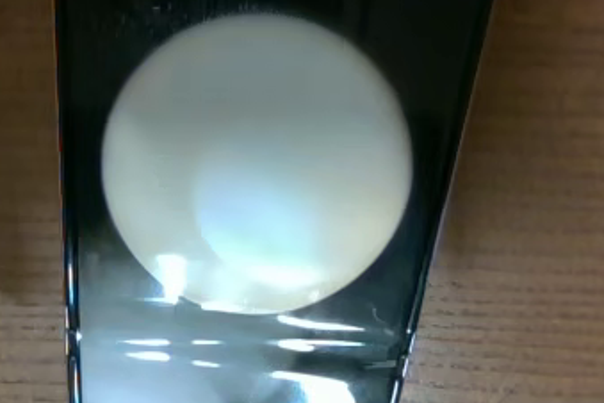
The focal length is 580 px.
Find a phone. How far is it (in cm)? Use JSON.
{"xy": [271, 41], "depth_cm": 9.5}
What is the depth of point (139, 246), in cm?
10.9
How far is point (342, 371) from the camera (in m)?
0.121
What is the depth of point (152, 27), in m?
0.095
